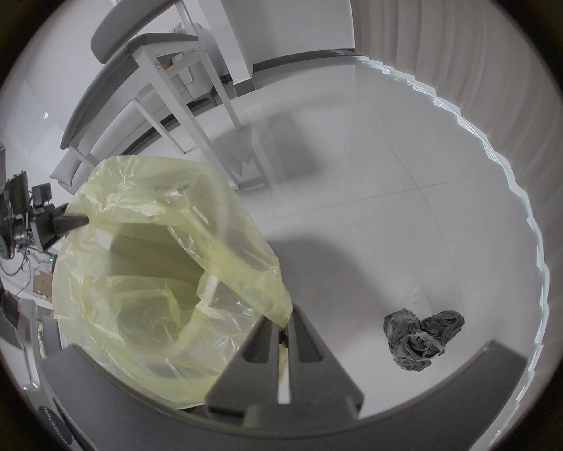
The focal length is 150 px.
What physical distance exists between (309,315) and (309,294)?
0.138ft

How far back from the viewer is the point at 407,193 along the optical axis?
31.4 centimetres

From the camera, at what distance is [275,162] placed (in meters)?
0.456

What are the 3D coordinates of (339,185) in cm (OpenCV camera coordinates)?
(14.9, -10.2, 36.9)

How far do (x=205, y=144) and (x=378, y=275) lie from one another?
1.524 ft

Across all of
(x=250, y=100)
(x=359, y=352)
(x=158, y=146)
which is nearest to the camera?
(x=359, y=352)

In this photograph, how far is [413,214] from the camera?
0.292 metres

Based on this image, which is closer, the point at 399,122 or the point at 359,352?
the point at 359,352

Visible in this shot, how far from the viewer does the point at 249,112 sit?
67.4cm

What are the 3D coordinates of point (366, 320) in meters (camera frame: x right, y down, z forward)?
(0.163, 0.182, 0.238)

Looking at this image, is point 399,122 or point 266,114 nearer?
point 399,122

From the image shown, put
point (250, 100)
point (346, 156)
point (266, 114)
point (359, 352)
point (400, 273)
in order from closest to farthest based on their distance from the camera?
point (359, 352) < point (400, 273) < point (346, 156) < point (266, 114) < point (250, 100)

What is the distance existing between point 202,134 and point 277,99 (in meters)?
0.644

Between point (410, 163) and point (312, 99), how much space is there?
1.801ft

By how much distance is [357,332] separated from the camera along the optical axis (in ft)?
0.767

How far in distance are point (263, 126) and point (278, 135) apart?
0.117m

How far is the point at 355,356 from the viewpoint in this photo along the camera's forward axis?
0.214 m

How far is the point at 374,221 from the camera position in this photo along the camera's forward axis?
0.311 meters

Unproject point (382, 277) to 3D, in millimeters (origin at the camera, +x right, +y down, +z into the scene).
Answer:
(205, 105, 262)

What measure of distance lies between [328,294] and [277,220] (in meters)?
0.203

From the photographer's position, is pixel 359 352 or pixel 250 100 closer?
pixel 359 352

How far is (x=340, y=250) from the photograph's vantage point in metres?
0.306

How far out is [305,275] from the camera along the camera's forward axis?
11.96 inches
